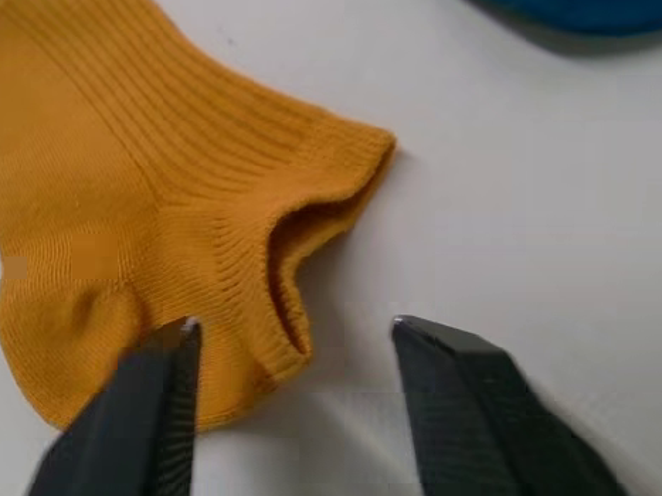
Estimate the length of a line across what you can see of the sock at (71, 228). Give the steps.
Physical span ~ 9.3 cm
Endpoints: (0, 339), (190, 44)
Span in pixels = sqrt((190 - 0)**2 + (339 - 44)**2) = 351 px
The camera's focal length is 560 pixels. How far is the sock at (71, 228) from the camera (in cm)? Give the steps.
Distance = focal length * physical span / span in pixels = 560 * 9.3 / 351 = 14.8 cm
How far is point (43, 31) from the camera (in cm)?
17.9
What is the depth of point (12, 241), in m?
0.147
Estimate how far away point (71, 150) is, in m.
0.153
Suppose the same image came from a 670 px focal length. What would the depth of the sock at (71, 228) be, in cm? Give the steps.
Distance = focal length * physical span / span in pixels = 670 * 9.3 / 351 = 17.8 cm
